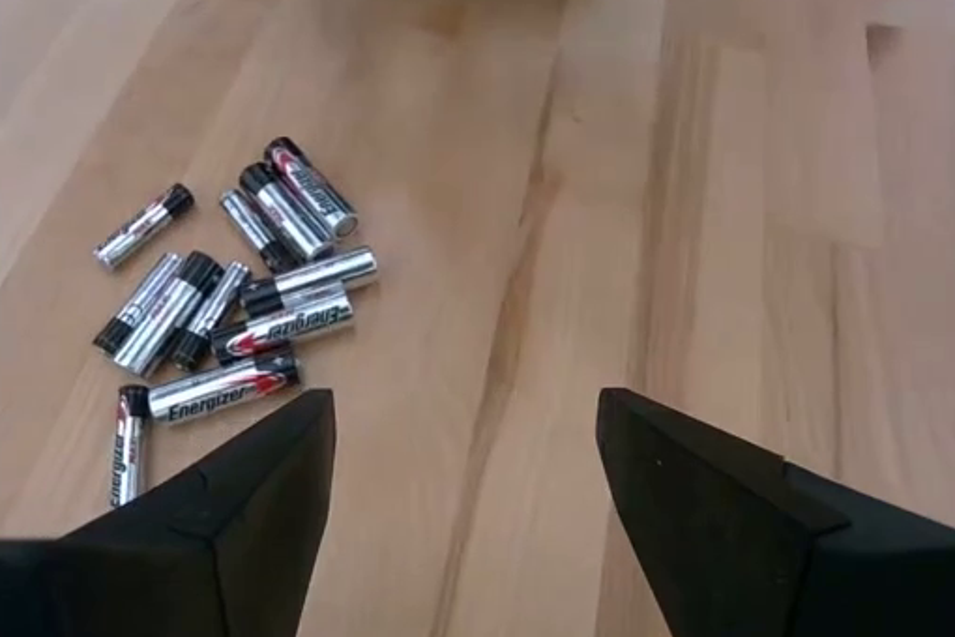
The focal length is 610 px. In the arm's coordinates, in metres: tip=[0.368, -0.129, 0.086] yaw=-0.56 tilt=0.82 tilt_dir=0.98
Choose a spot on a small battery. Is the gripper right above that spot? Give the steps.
Small battery: at (324, 203)
Going straight down, the gripper lands at: (434, 512)
Gap right in the image ≈ -0.042 m
Gap up in the image ≈ 0.112 m
Image right, in the arm's axes = (cos(yaw), sin(yaw)) = (cos(-0.56), sin(-0.56)) = (0.847, -0.531)
Image up, in the arm's axes = (-sin(yaw), cos(yaw)) = (0.531, 0.847)
Move = gap right * image right + gap up * image up = -0.042 * (0.847, -0.531) + 0.112 * (0.531, 0.847) = (0.024, 0.117) m
Goal = tip + move = (0.368, -0.129) + (0.024, 0.117) = (0.392, -0.012) m
Distance to move = sqrt(0.024^2 + 0.117^2) = 0.119 m
Lined up (within 0.02 m)? 0.119 >= 0.02, so no
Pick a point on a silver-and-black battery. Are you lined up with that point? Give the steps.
Silver-and-black battery: at (141, 353)
Going straight down, the gripper lands at: (434, 512)
Gap right in the image ≈ -0.102 m
Gap up in the image ≈ 0.051 m
Image right, in the arm's axes = (cos(yaw), sin(yaw)) = (cos(-0.56), sin(-0.56)) = (0.847, -0.531)
Image up, in the arm's axes = (-sin(yaw), cos(yaw)) = (0.531, 0.847)
Move = gap right * image right + gap up * image up = -0.102 * (0.847, -0.531) + 0.051 * (0.531, 0.847) = (-0.059, 0.097) m
Goal = tip + move = (0.368, -0.129) + (-0.059, 0.097) = (0.309, -0.032) m
Distance to move = sqrt((-0.059)^2 + 0.097^2) = 0.114 m
Lined up (within 0.02 m)? 0.114 >= 0.02, so no
